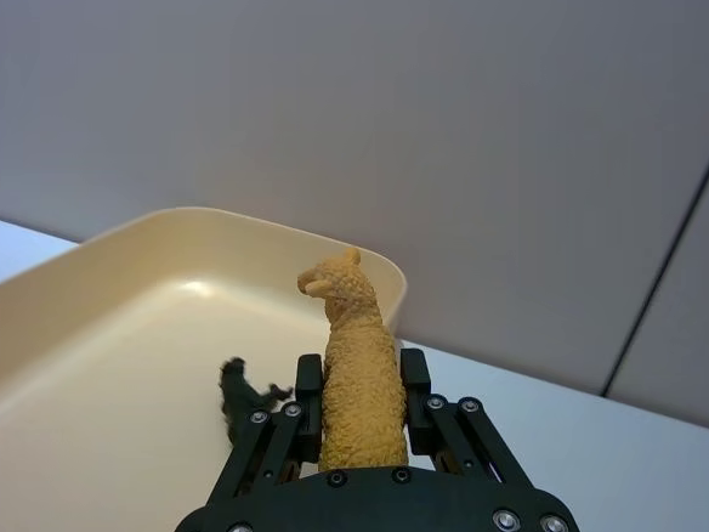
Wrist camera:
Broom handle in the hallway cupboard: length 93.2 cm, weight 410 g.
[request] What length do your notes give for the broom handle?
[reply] The broom handle is noted as 93.2 cm long.
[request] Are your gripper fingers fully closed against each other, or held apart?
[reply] Held apart, around an object.
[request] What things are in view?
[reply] A llama figure, a dark toy, a tray and gripper fingers.
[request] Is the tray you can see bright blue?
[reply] No, it's cream-coloured.
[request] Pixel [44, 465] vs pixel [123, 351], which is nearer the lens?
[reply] Pixel [44, 465]
